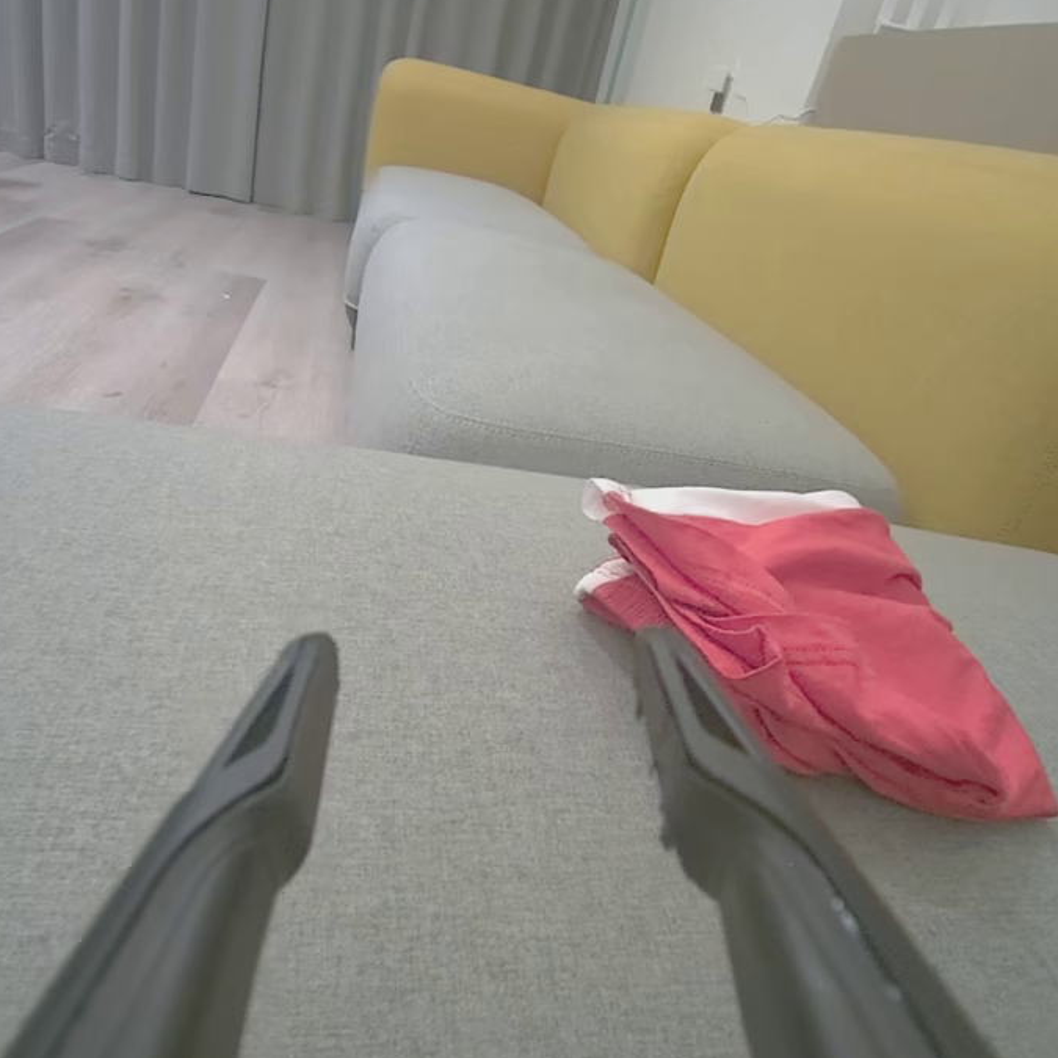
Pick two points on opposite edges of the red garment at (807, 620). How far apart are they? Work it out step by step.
Physical span ≈ 19.8 cm
Edges: (644, 489), (1049, 815)
Span in the image = sqrt((1049 - 644)^2 + (815 - 489)^2) = 520 px
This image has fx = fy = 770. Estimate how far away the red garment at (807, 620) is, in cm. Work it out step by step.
Distance = focal length * physical span / span in the image = 770 * 19.8 / 520 = 29.3 cm
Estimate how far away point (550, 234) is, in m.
1.763
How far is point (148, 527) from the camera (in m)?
0.340
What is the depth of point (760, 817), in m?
0.074
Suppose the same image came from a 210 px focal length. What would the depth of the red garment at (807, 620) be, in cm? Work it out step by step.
Distance = focal length * physical span / span in the image = 210 * 19.8 / 520 = 8.0 cm
